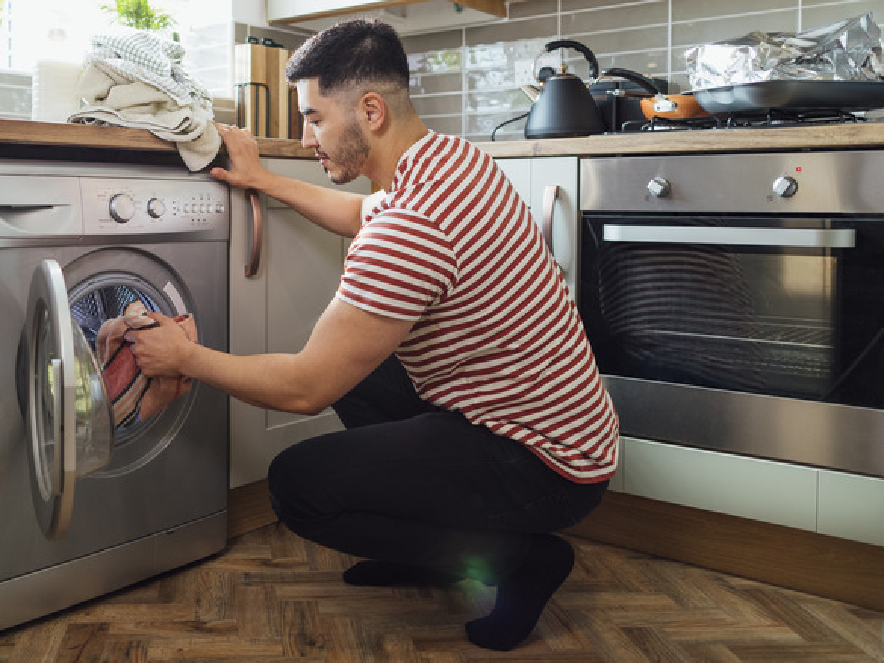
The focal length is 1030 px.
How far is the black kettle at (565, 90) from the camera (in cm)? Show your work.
Endpoints: (564, 39), (564, 138)
Actual size ≈ 22.8 cm
Size in pixels = 138 − 39 = 99 px
Distance = focal length × actual size / size in pixels = 1030 × 22.8 / 99 = 237.2 cm
